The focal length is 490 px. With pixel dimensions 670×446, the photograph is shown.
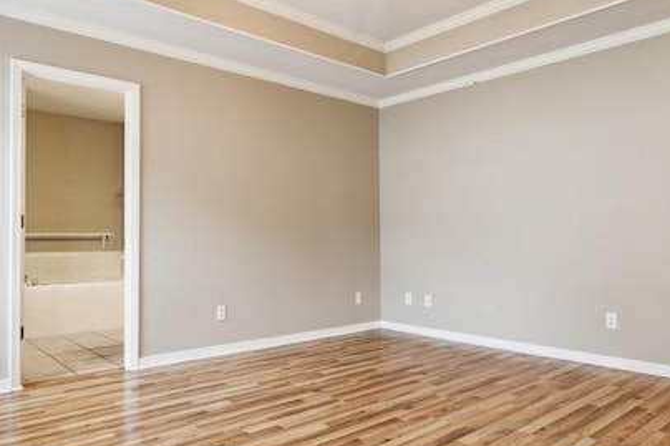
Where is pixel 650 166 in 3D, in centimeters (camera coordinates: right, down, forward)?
(236, -41, 397)

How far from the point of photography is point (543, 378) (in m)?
3.67

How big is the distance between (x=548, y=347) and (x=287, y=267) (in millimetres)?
2460

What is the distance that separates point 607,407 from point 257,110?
11.9ft

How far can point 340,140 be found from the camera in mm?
5404

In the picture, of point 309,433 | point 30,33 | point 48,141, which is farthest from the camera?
point 48,141

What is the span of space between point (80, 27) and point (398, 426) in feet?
11.5

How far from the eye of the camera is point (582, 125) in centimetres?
432

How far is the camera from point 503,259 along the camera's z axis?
474 cm

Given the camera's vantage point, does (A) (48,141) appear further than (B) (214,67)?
Yes

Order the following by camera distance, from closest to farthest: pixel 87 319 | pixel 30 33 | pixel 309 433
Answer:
pixel 309 433 → pixel 30 33 → pixel 87 319

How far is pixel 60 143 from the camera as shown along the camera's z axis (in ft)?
21.2

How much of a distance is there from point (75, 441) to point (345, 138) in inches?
158

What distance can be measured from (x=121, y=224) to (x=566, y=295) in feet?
19.1

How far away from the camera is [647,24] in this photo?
3.95 metres

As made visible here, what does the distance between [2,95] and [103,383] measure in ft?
6.94

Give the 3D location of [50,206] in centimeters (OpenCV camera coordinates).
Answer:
(-394, -22, 640)

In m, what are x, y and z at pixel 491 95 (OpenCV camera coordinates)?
(1.46, -1.19, 4.90)

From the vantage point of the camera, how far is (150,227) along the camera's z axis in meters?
3.84

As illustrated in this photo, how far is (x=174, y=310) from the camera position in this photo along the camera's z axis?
3951 millimetres

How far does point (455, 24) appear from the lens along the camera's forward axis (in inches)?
172

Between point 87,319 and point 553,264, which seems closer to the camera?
point 553,264
